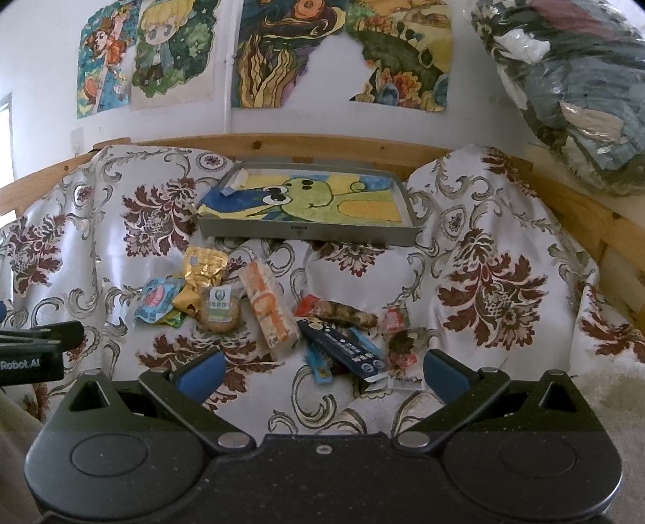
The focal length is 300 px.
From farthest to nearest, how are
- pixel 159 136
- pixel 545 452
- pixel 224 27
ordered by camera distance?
pixel 159 136, pixel 224 27, pixel 545 452

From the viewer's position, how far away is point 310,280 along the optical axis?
17.52 inches

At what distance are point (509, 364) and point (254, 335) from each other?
0.30 m

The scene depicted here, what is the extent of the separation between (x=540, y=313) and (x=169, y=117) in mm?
889

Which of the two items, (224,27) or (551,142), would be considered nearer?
(551,142)

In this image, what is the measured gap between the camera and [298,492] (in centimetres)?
4.0

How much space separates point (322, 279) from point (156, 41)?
79.2cm

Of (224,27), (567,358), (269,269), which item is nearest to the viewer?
(567,358)

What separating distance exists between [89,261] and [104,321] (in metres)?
0.13

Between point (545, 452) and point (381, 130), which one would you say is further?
point (381, 130)

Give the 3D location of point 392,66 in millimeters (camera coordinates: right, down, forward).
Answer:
(168, -477, 620)

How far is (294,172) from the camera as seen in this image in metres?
0.67

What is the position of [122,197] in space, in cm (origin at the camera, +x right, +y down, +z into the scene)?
(-35.8, -12.0, 45.9)

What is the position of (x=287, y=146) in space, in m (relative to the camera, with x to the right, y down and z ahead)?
(-0.081, -0.264, 0.663)

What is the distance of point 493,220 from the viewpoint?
1.300 feet

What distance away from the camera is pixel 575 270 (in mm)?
328

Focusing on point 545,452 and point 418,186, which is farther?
point 418,186

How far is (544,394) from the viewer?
61 millimetres

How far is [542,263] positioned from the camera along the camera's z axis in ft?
1.14

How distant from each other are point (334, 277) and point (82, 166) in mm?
587

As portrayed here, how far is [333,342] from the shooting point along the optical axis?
32.6 cm

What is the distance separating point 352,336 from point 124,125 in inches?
33.28

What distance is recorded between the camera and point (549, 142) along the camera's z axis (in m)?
0.45
